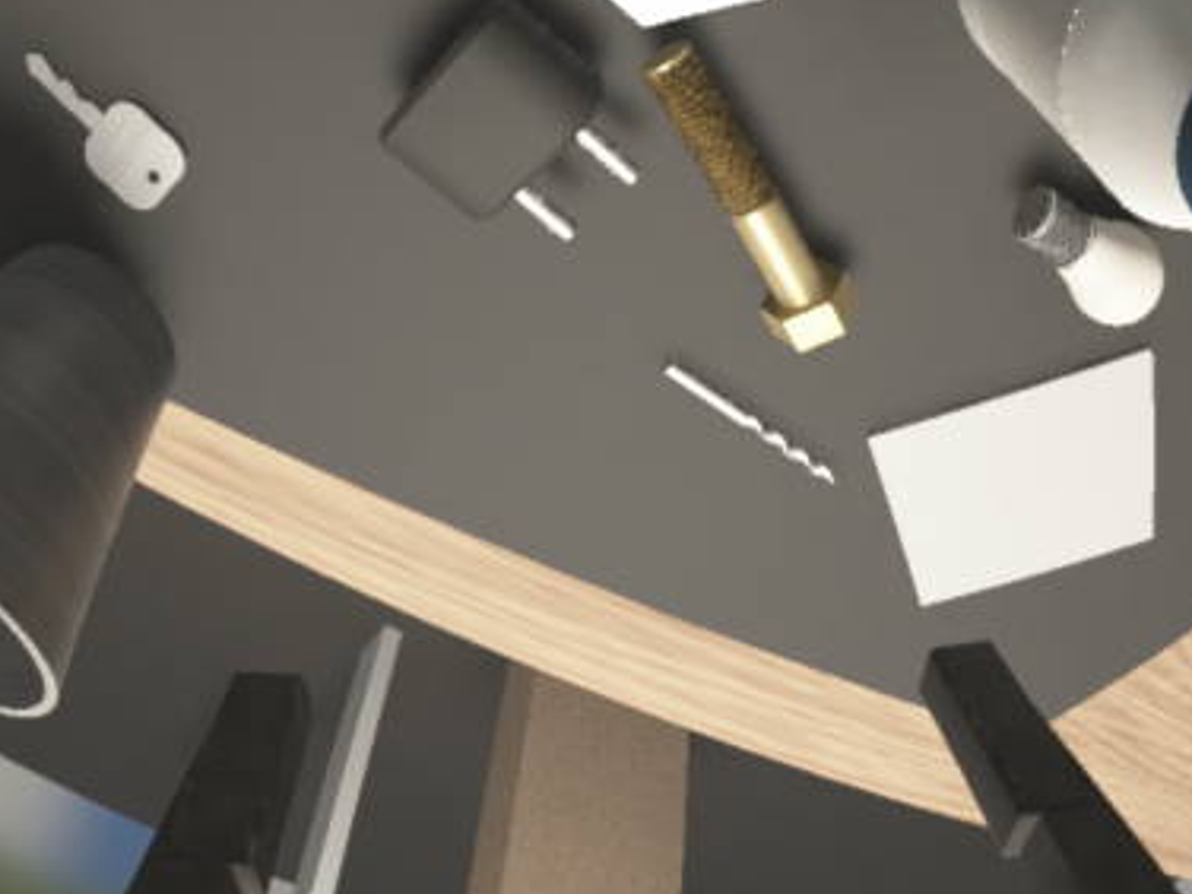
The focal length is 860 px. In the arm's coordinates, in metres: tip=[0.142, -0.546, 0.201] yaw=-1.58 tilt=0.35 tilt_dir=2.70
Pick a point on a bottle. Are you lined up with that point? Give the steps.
Bottle: pixel (1184, 77)
Spot straight below the gripper: (656, 214)
Gap right in the image ≈ 0.064 m
Gap up in the image ≈ 0.070 m
Image right, in the arm's axes = (cos(yaw), sin(yaw)) = (cos(-1.58), sin(-1.58)) = (-0.009, -1.000)
Image up, in the arm's axes = (-sin(yaw), cos(yaw)) = (1.000, -0.009)
Move = gap right × image right + gap up × image up = 0.064 × (-0.009, -1.000) + 0.070 × (1.000, -0.009) = (0.069, -0.065) m
Target = tip + move = (0.142, -0.546) + (0.069, -0.065) = (0.211, -0.611) m
Length of the move = √(0.069² + (-0.065)²) = 0.095 m
Lined up (within 0.02 m)? 0.095 ≥ 0.02, so no
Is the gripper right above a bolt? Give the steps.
Bolt: pixel (752, 204)
Spot straight below the gripper: (656, 214)
Gap right in the image ≈ 0.019 m
Gap up in the image ≈ 0.012 m
Image right, in the arm's axes = (cos(yaw), sin(yaw)) = (cos(-1.58), sin(-1.58)) = (-0.009, -1.000)
Image up, in the arm's axes = (-sin(yaw), cos(yaw)) = (1.000, -0.009)
Move = gap right × image right + gap up × image up = 0.019 × (-0.009, -1.000) + 0.012 × (1.000, -0.009) = (0.012, -0.019) m
Target = tip + move = (0.142, -0.546) + (0.012, -0.019) = (0.154, -0.565) m
Length of the move = √(0.012² + (-0.019)²) = 0.022 m
Lined up (within 0.02 m)? 0.022 ≥ 0.02, so no
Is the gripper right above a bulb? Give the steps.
Bulb: pixel (1092, 255)
Spot straight below the gripper: (656, 214)
Gap right in the image ≈ 0.095 m
Gap up in the image ≈ 0.012 m, ignoring height (the point only appears below the landing spot because of the viewpoint)
Image right, in the arm's axes = (cos(yaw), sin(yaw)) = (cos(-1.58), sin(-1.58)) = (-0.009, -1.000)
Image up, in the arm's axes = (-sin(yaw), cos(yaw)) = (1.000, -0.009)
Move = gap right × image right + gap up × image up = 0.095 × (-0.009, -1.000) + 0.012 × (1.000, -0.009) = (0.011, -0.095) m
Target = tip + move = (0.142, -0.546) + (0.011, -0.095) = (0.153, -0.641) m
Length of the move = √(0.011² + (-0.095)²) = 0.096 m
Lined up (within 0.02 m)? 0.096 ≥ 0.02, so no
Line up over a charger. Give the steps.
Charger: pixel (502, 115)
Spot straight below the gripper: (656, 214)
Gap right in the image ≈ -0.029 m
Gap up in the image ≈ 0.033 m
Image right, in the arm's axes = (cos(yaw), sin(yaw)) = (cos(-1.58), sin(-1.58)) = (-0.009, -1.000)
Image up, in the arm's axes = (-sin(yaw), cos(yaw)) = (1.000, -0.009)
Move = gap right × image right + gap up × image up = -0.029 × (-0.009, -1.000) + 0.033 × (1.000, -0.009) = (0.033, 0.029) m
Target = tip + move = (0.142, -0.546) + (0.033, 0.029) = (0.175, -0.517) m
Length of the move = √(0.033² + 0.029²) = 0.044 m
Lined up to begin with (within 0.02 m)? 0.044 ≥ 0.02, so no
